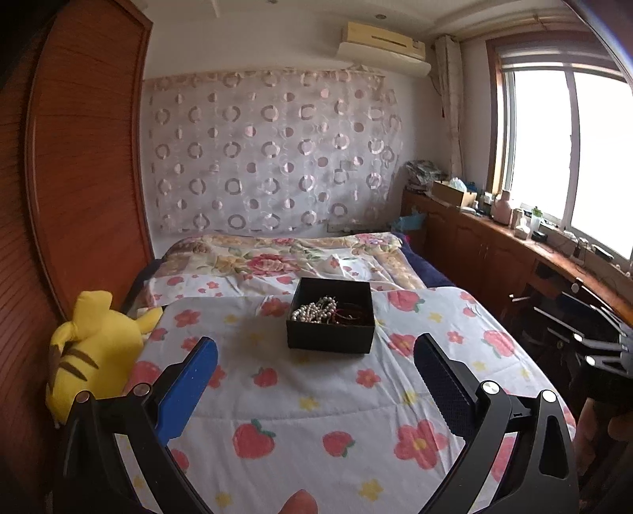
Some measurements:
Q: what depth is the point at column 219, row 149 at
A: Approx. 174.0 cm
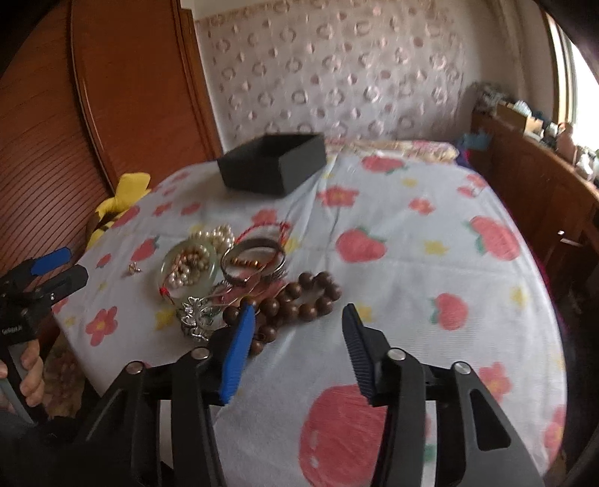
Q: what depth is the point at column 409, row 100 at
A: Approx. 148.5 cm
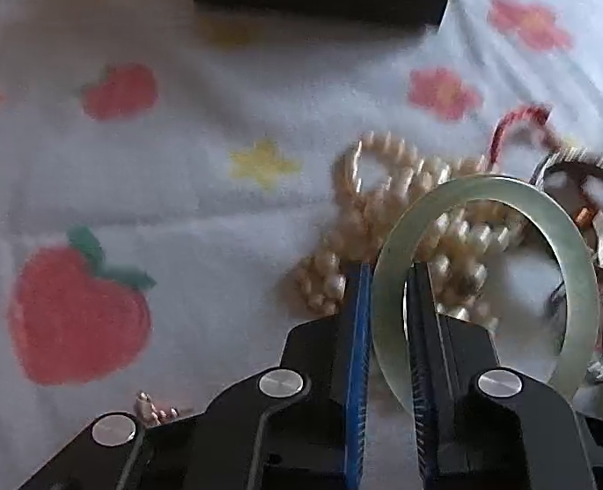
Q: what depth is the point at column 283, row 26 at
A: Approx. 24.6 cm
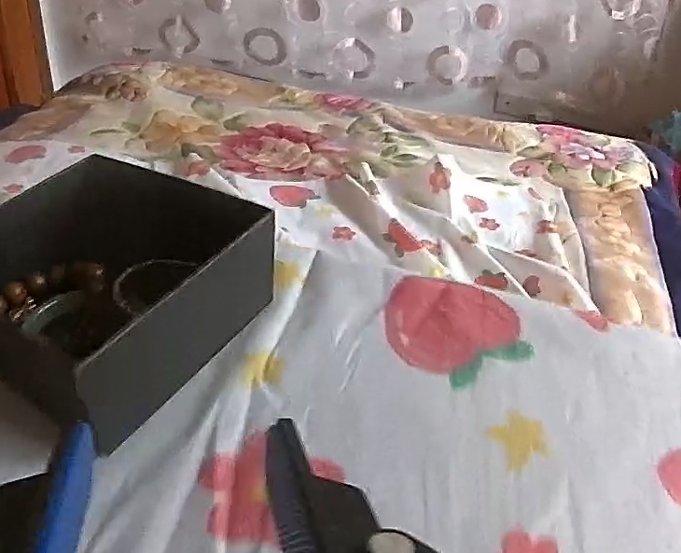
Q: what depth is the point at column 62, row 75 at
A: Approx. 207.3 cm
